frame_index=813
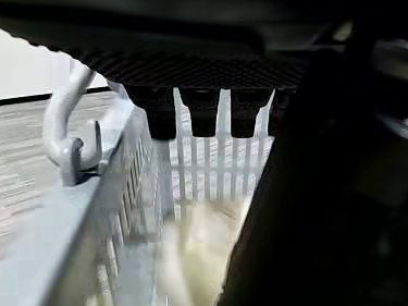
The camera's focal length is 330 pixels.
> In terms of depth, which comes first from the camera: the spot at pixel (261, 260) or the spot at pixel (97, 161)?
Should be the spot at pixel (261, 260).
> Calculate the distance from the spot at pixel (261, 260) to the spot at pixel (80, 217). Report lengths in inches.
About 3.1 inches apart.
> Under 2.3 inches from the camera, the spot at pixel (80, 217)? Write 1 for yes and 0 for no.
0
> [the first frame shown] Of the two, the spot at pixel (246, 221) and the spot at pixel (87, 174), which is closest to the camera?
Looks like the spot at pixel (246, 221).
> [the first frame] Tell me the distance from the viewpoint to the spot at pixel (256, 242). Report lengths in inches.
About 2.6 inches.
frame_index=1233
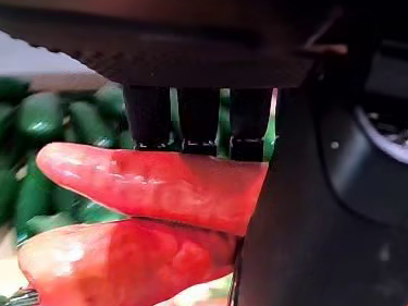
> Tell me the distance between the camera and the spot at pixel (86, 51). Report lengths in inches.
Roughly 2.7 inches from the viewpoint.
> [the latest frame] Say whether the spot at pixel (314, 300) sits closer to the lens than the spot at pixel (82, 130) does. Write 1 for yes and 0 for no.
1
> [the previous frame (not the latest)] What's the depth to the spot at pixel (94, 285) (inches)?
Roughly 5.0 inches from the viewpoint.
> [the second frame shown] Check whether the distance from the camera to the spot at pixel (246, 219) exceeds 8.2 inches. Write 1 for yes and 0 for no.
0
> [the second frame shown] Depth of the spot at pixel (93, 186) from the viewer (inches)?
4.3 inches, roughly.
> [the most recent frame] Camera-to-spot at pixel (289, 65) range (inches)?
Roughly 2.6 inches from the viewpoint.
